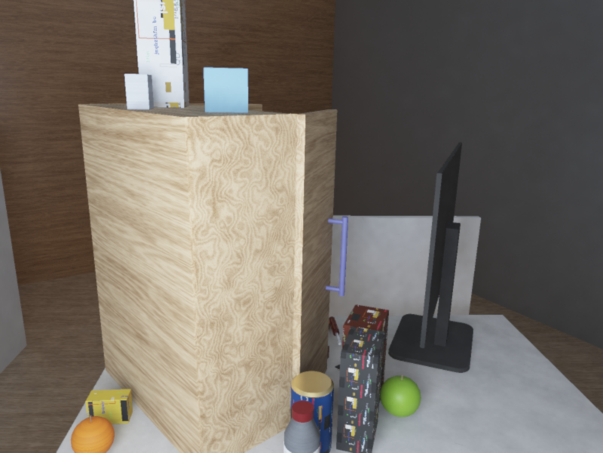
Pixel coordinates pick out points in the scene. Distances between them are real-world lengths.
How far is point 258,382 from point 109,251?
34.4cm

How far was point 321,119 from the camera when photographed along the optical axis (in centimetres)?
77.1

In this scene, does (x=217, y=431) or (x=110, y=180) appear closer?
(x=217, y=431)

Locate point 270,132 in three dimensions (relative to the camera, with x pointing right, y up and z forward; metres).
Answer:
(-0.042, 0.128, 0.668)

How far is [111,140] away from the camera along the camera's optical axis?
0.757 metres

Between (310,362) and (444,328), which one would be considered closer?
(310,362)

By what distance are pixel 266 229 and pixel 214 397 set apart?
25.4 cm

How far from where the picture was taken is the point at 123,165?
742 millimetres

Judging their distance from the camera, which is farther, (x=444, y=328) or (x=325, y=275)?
(x=444, y=328)

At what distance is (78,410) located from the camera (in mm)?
2142

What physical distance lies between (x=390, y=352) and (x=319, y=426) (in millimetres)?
359

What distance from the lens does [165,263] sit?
689mm

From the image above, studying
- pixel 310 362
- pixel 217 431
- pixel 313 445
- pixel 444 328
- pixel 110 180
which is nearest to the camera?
pixel 313 445

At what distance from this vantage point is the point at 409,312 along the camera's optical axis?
1.491 meters

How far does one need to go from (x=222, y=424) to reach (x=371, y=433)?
0.754 ft

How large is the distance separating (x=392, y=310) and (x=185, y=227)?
0.991 m

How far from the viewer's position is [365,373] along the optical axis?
0.732 m

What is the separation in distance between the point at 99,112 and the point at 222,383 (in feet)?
1.514

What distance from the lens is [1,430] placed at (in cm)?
200.7

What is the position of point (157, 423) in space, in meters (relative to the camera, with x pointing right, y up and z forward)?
(-0.242, -0.331, 0.821)

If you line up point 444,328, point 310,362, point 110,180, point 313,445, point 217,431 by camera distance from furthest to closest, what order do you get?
point 444,328 > point 310,362 > point 110,180 > point 217,431 > point 313,445

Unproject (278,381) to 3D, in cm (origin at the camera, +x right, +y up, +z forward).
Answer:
(-3.7, -25.0, 78.9)

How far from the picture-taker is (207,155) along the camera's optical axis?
1.999 feet
